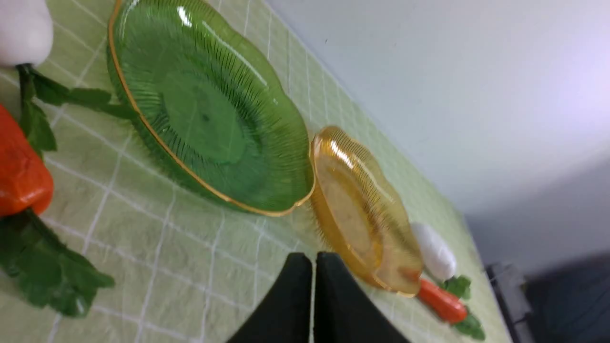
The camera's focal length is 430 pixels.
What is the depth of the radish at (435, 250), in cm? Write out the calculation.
True span ≈ 10.0 cm
Edge pixels: (425, 224), (447, 279)
Apparent span = sqrt((447 - 425)^2 + (279 - 224)^2) = 59 px
Depth = focal length * true span / apparent span = 430 * 10.0 / 59 = 72.9 cm
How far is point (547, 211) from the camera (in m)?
1.173
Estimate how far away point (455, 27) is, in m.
0.782
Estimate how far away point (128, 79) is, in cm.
35.5
